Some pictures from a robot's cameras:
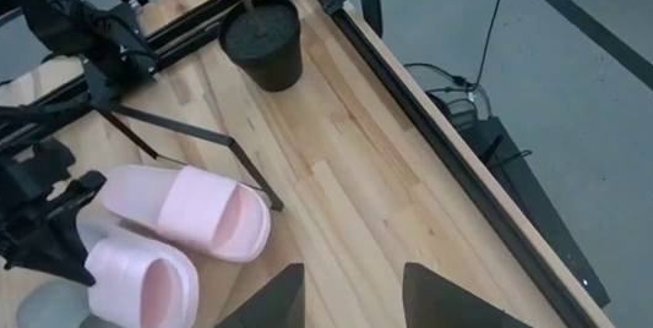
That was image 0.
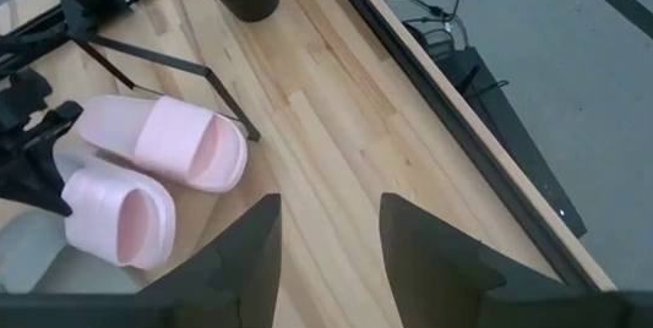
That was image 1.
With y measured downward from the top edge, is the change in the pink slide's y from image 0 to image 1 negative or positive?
Negative.
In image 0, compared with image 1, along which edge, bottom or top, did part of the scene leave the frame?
Bottom.
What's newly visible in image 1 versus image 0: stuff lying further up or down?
Down.
